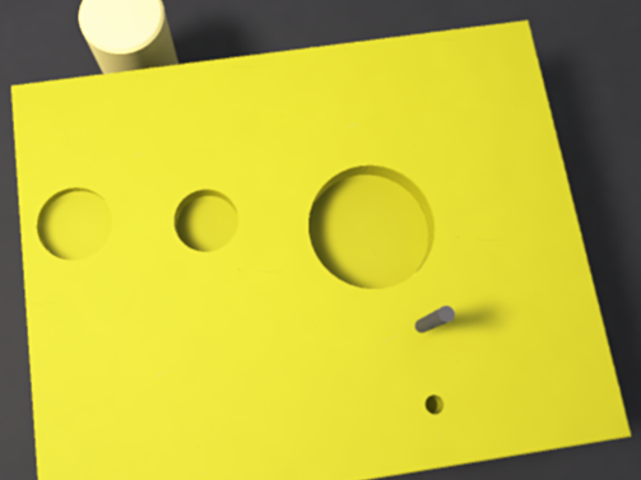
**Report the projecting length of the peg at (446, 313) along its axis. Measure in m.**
0.04

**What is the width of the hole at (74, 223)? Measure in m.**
0.03

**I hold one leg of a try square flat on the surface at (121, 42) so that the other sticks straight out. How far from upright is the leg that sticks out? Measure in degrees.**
2

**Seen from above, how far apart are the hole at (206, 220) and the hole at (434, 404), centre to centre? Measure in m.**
0.10

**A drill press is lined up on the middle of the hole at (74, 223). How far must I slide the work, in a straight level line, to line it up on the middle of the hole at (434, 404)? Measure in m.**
0.14

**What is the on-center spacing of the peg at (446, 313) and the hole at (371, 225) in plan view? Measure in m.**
0.04

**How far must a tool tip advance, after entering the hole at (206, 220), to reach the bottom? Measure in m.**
0.01

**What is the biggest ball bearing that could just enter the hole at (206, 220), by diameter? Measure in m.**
0.02

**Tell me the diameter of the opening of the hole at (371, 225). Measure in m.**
0.05

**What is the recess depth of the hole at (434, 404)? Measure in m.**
0.01

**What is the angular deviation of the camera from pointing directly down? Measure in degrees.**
12

